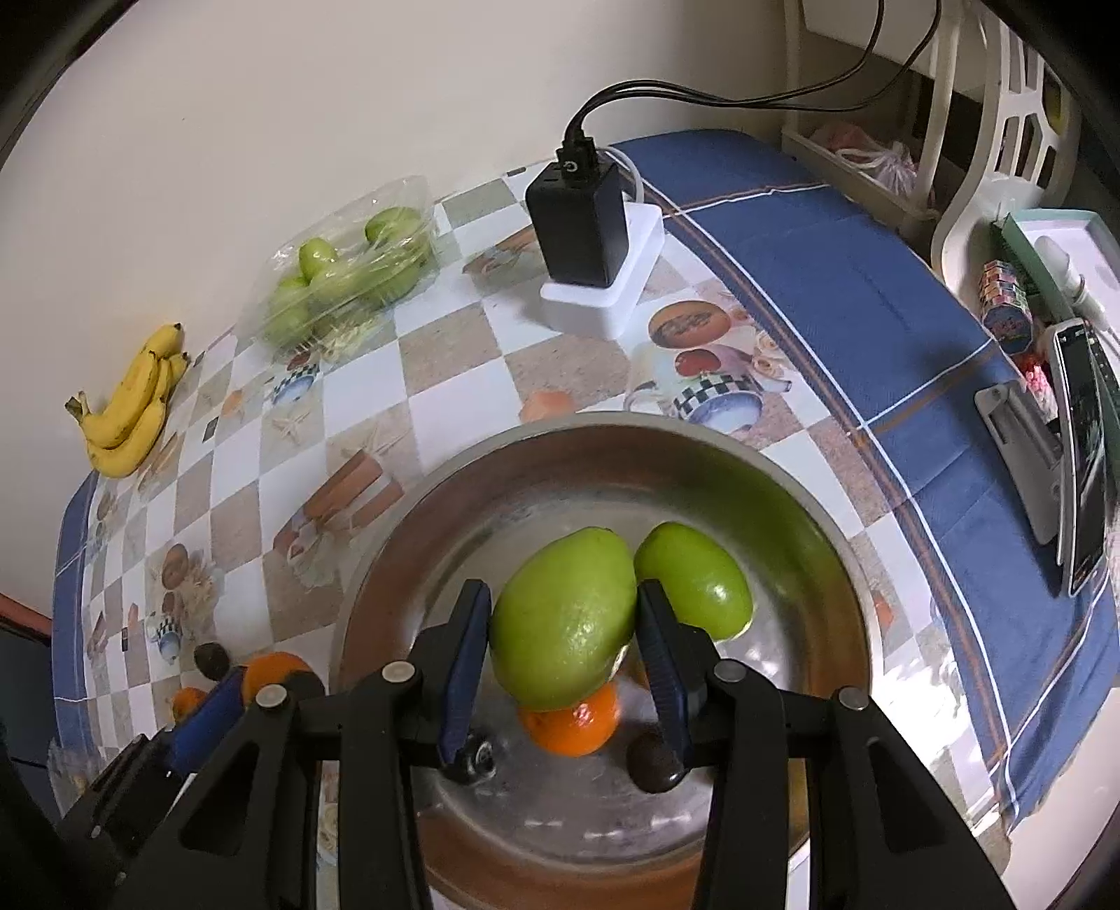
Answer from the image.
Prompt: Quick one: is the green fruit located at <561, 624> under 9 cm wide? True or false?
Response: True.

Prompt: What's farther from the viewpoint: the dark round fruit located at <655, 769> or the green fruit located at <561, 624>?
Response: The dark round fruit.

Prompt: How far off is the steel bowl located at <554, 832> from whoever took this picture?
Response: 14.4 cm.

